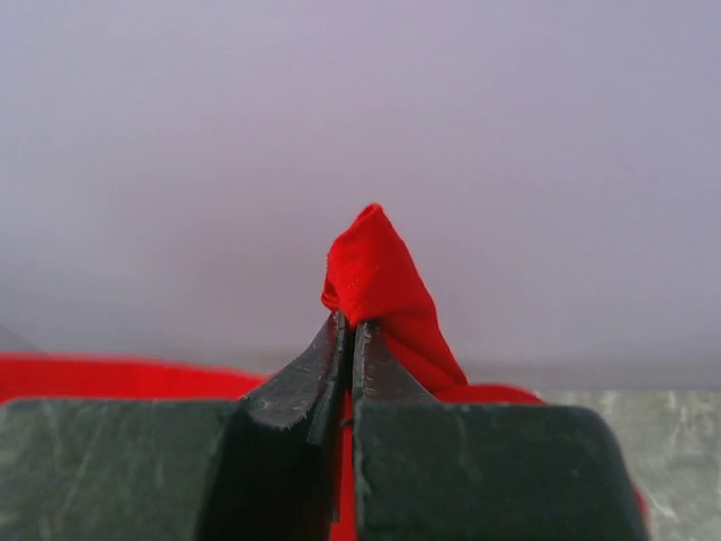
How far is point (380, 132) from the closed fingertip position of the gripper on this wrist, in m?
0.224

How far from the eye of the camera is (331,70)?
305mm

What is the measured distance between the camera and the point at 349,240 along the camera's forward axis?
0.135m

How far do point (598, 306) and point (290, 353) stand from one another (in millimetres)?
401

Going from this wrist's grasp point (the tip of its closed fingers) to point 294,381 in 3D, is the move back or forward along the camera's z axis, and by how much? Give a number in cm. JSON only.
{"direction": "back", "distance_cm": 6.2}

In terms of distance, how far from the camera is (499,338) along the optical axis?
0.530m

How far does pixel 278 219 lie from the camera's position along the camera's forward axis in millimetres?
425

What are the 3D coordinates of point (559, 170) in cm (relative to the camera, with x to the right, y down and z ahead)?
(14.7, -7.5, 34.1)

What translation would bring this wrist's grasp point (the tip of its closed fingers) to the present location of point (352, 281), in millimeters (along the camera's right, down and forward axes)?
(0, -15, -18)

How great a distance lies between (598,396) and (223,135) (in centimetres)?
54.9

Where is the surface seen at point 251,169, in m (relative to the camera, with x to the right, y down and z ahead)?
(-0.102, -0.085, 0.383)

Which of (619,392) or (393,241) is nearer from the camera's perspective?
(393,241)

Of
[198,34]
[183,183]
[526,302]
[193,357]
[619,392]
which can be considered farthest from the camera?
[193,357]

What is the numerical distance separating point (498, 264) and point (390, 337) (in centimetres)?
31.3

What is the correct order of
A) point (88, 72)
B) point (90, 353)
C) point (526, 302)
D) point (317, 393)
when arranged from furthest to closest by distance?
point (90, 353)
point (526, 302)
point (88, 72)
point (317, 393)

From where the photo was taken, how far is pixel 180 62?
31.6 centimetres

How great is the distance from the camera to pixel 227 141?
363mm

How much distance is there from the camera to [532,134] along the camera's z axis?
321mm

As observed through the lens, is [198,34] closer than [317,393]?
No

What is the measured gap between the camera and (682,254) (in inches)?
15.34

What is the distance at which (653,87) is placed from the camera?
0.928 feet

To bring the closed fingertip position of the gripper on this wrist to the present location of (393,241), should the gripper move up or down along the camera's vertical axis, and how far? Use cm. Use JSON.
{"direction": "up", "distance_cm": 2.7}

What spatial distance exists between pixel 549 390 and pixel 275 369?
15.67 inches

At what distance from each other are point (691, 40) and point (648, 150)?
0.077 meters

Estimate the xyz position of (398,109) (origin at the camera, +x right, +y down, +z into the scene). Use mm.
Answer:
(21, -115, 321)

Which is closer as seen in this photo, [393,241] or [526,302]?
[393,241]

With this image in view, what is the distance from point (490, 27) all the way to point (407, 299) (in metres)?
0.211
